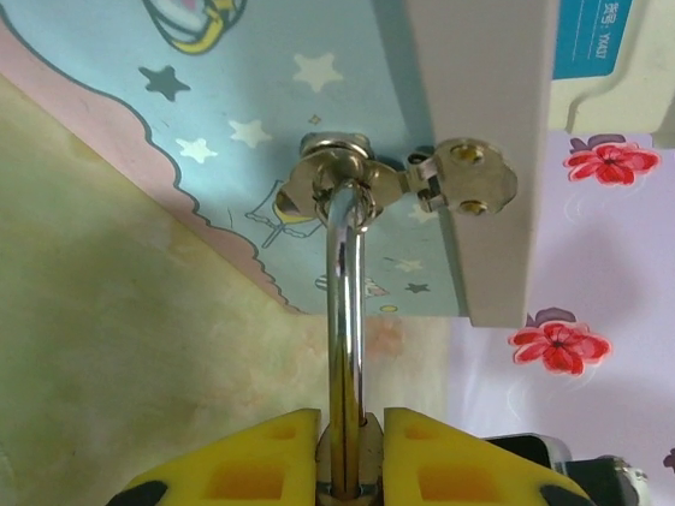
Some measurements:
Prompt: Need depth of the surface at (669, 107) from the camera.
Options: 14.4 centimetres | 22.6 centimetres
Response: 22.6 centimetres

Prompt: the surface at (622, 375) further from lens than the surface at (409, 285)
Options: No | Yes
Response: Yes

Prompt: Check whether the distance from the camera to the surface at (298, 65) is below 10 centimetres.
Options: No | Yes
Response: Yes

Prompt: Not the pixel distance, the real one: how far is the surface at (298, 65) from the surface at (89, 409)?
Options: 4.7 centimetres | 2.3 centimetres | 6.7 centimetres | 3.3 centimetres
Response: 6.7 centimetres

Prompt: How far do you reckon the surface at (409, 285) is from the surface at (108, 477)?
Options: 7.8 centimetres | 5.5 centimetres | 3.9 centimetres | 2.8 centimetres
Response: 7.8 centimetres

